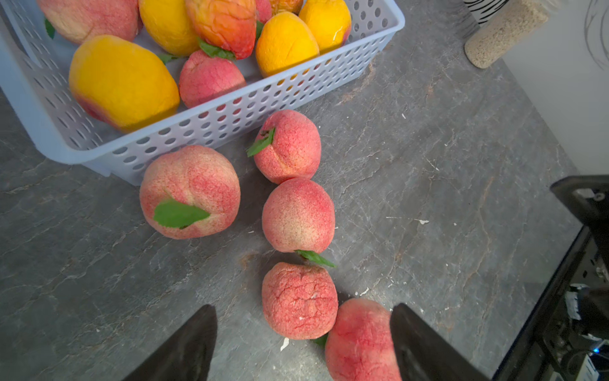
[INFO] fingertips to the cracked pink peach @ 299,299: 82 mm
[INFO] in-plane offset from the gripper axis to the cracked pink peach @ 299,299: 2 mm to the left and 61 mm down
